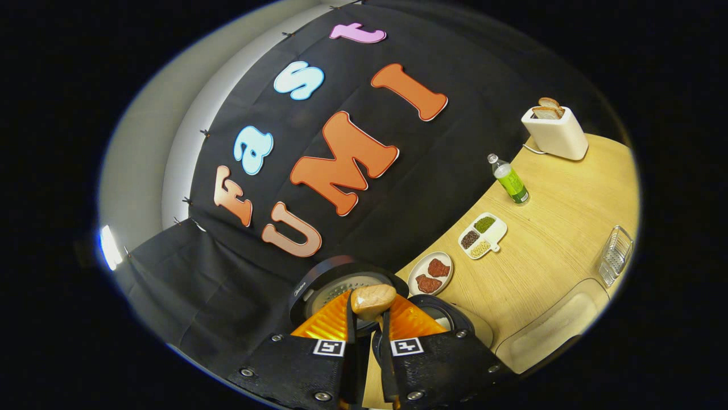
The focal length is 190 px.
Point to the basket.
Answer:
(615, 255)

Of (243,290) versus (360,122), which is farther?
(243,290)

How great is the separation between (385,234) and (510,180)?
55.7 cm

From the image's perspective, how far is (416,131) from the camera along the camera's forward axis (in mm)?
599

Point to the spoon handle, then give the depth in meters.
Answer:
(372, 300), 0.099 meters

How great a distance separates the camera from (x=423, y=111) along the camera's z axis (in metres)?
0.561

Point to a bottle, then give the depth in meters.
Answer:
(510, 179), 0.392 meters

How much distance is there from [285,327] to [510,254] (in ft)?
3.276

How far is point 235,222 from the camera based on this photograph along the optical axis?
32.42 inches

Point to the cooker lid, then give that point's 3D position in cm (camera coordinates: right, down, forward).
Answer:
(335, 285), at (-5.4, 15.2, 29.2)

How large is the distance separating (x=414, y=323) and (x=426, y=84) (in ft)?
2.525

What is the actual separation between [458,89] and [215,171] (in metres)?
1.237

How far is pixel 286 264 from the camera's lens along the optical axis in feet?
3.026

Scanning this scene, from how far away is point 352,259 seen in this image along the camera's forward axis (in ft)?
0.995

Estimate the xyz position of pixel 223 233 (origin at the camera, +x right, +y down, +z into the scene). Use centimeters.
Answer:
(-88.2, 17.0, 85.3)

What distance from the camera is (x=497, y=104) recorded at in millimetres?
486

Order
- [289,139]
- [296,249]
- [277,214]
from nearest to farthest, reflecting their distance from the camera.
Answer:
[289,139] → [277,214] → [296,249]

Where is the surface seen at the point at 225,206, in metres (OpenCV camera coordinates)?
(-0.779, -0.015, 0.783)

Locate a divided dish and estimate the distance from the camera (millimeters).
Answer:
[482,234], 515 millimeters

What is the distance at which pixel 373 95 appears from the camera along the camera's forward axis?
551mm

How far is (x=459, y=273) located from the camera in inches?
19.85

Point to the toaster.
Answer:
[554,134]
